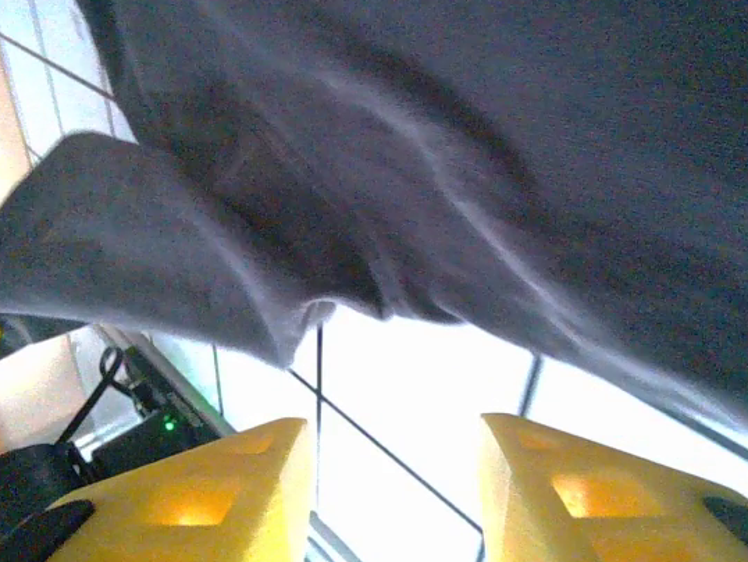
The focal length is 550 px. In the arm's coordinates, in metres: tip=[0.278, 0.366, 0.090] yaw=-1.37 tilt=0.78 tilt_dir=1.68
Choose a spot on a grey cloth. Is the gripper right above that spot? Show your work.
Grey cloth: at (531, 123)
Where the gripper would land: (590, 291)
Gap right in the image ≈ -0.020 m
Gap up in the image ≈ 0.041 m
Image right, in the arm's axes = (cos(yaw), sin(yaw)) = (cos(-1.37), sin(-1.37)) = (0.199, -0.980)
Image up, in the arm's axes = (-sin(yaw), cos(yaw)) = (0.980, 0.199)
Move = gap right × image right + gap up × image up = -0.020 × (0.199, -0.980) + 0.041 × (0.980, 0.199) = (0.036, 0.028) m
Target = tip + move = (0.278, 0.366) + (0.036, 0.028) = (0.314, 0.394) m
Distance to move = √(0.036² + 0.028²) = 0.046 m
Lined up (within 0.02 m)? 0.046 ≥ 0.02, so no
